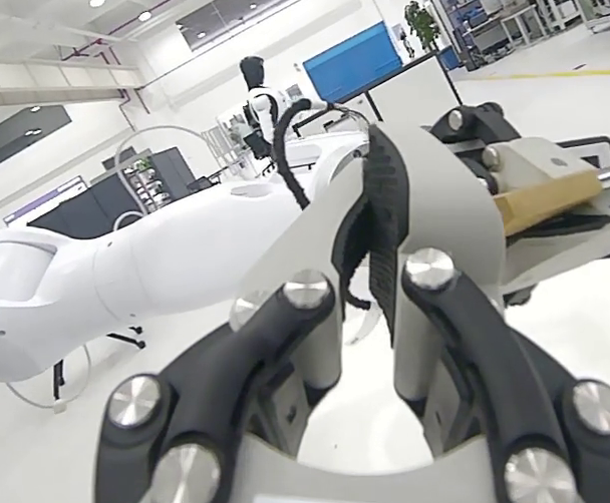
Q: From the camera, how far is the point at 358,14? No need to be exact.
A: 624 cm
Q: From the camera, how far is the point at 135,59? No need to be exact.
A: 656 cm
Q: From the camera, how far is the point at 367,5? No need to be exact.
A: 621 cm
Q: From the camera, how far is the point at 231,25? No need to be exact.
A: 635 cm
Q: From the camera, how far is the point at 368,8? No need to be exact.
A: 622 cm
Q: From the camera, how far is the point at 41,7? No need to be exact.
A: 559 cm
